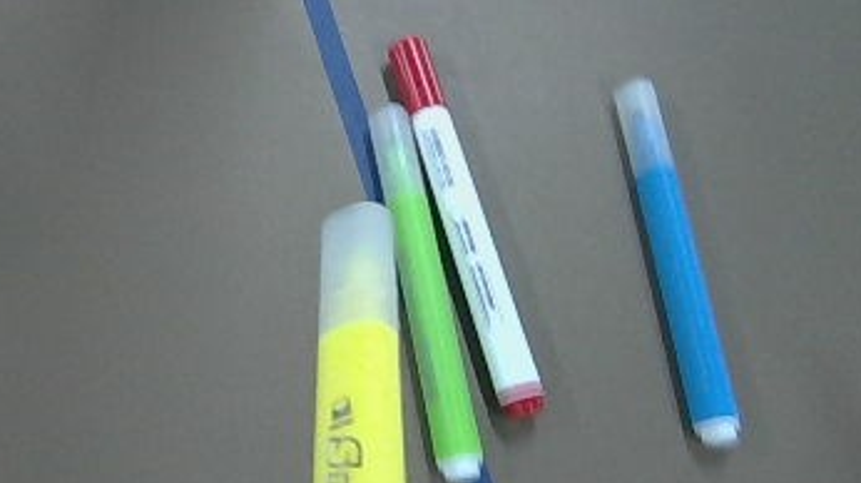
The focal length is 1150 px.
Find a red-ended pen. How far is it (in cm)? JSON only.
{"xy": [469, 237], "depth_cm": 41.3}
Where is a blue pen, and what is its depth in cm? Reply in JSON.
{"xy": [680, 275], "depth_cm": 41.5}
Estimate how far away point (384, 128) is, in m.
0.43
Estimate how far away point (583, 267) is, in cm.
42.4
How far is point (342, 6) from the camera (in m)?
0.46
